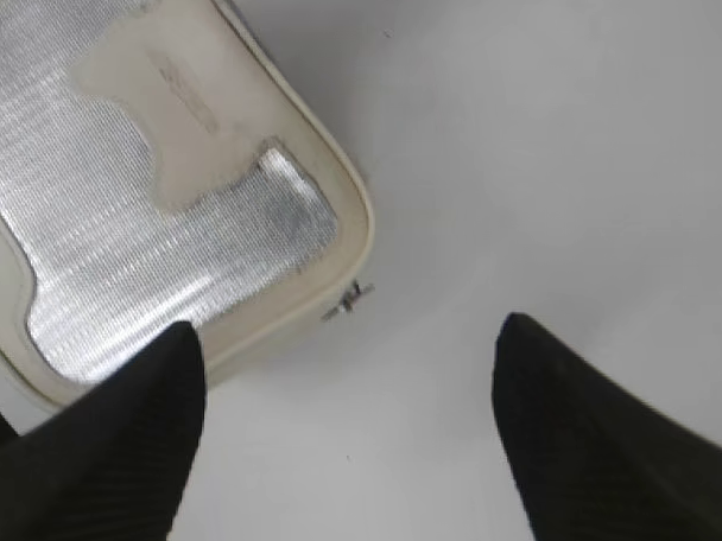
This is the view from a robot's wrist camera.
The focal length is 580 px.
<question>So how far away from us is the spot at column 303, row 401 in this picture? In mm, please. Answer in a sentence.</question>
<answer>Relative to the camera, the spot at column 303, row 401 sits at a depth of 334mm.</answer>
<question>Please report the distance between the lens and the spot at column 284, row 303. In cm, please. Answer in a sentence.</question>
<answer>The spot at column 284, row 303 lies at roughly 21cm from the camera.</answer>
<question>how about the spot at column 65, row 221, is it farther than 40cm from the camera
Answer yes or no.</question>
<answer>No.</answer>
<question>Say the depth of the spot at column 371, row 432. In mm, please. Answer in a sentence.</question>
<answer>The camera is separated from the spot at column 371, row 432 by 333mm.</answer>
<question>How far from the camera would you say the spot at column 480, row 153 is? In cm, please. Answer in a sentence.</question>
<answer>Looking through the camera, the spot at column 480, row 153 is about 35cm away.</answer>
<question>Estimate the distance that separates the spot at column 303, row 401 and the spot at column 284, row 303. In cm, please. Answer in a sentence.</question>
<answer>The distance from the spot at column 303, row 401 to the spot at column 284, row 303 is 14cm.</answer>
